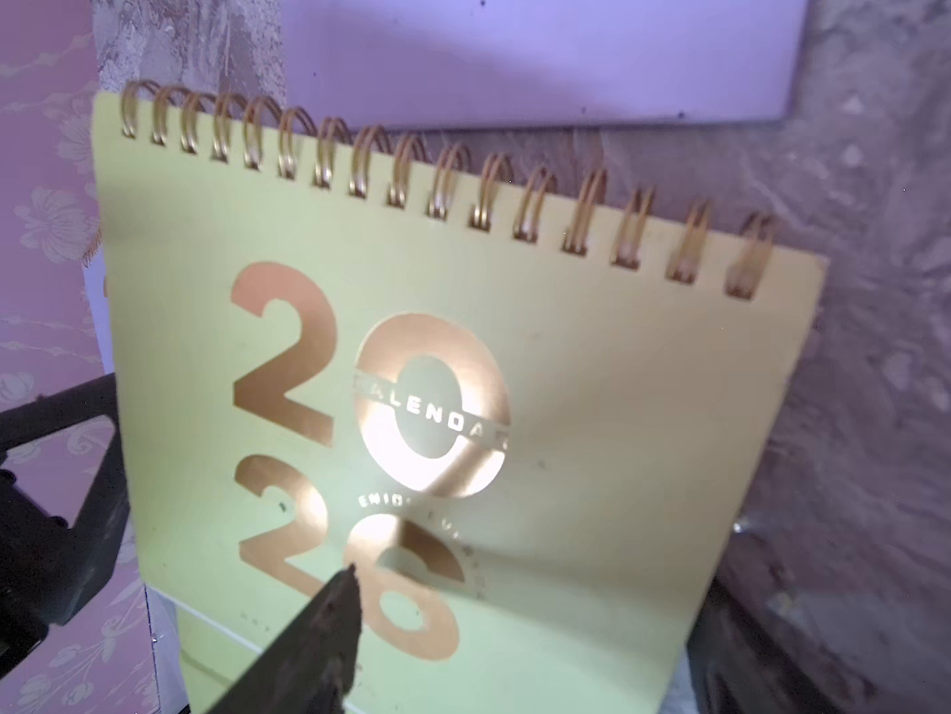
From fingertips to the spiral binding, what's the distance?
Looks like 7.4 centimetres.
